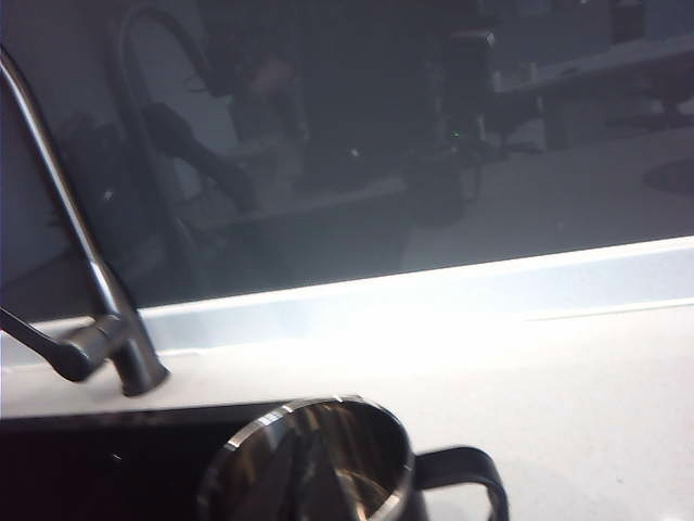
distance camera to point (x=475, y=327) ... 480 mm
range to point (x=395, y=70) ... 437 mm
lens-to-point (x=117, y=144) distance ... 513 mm
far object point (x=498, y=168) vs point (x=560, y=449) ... Point (x=498, y=168)
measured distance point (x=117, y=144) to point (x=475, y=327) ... 408 mm
